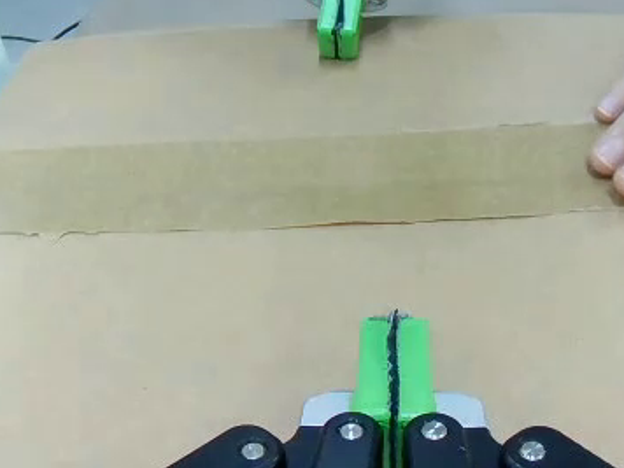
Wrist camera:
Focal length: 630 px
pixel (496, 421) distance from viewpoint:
14.5 cm.
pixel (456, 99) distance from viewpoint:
24.7 cm.
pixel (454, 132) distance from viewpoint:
23.2 cm.
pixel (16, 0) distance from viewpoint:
265.4 cm.
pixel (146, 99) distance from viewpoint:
26.3 cm.
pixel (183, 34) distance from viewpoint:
30.1 cm.
